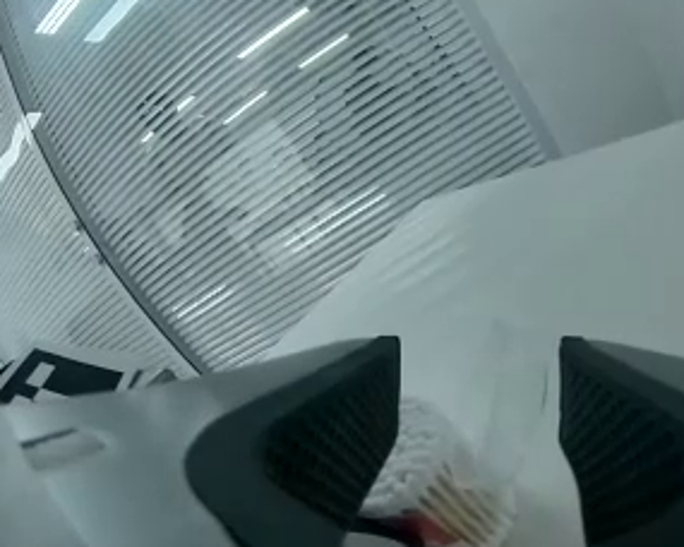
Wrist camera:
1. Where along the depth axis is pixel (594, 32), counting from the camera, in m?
About 0.455 metres.
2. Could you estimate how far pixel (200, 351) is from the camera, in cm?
About 110.7 centimetres.
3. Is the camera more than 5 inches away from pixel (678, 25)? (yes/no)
Yes.
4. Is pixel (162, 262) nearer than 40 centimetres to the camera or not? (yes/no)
No.
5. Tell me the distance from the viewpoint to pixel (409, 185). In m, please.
About 0.760 metres.
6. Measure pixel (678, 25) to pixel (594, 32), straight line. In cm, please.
About 17.1 centimetres.
